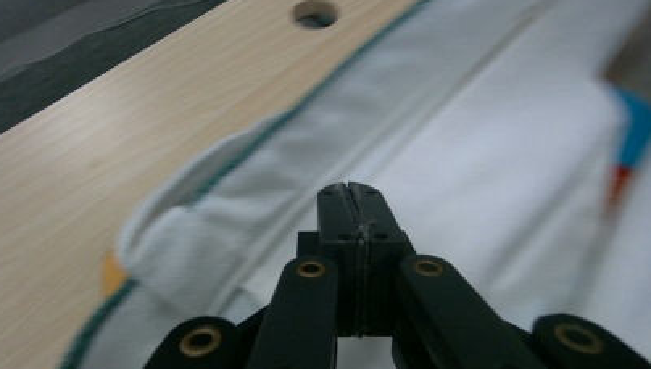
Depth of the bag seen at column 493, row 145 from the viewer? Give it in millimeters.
279 millimeters

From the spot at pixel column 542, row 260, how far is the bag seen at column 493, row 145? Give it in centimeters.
9.3 centimeters

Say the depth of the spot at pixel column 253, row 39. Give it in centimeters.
34.1 centimeters

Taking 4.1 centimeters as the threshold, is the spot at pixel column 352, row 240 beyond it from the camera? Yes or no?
yes

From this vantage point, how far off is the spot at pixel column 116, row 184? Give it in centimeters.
26.9 centimeters

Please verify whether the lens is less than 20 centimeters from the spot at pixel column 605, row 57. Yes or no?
no

